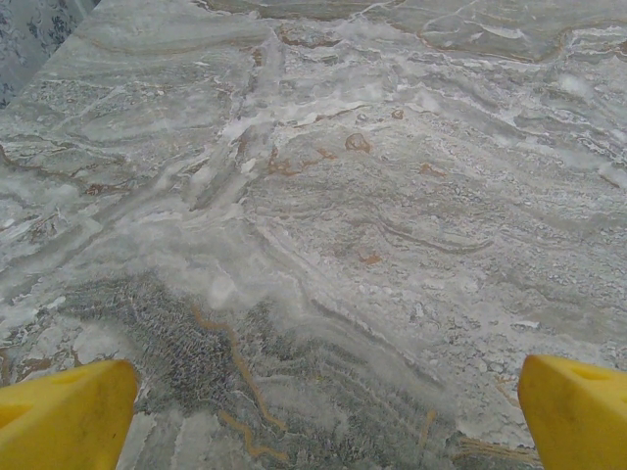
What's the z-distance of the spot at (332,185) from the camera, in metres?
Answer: 0.197 metres
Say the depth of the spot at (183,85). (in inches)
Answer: 10.1 inches
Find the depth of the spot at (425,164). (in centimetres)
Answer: 20.2 centimetres
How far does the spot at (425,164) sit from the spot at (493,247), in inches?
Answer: 2.3 inches
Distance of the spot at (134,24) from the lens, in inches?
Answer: 12.3 inches
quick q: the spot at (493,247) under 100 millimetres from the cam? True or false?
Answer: false
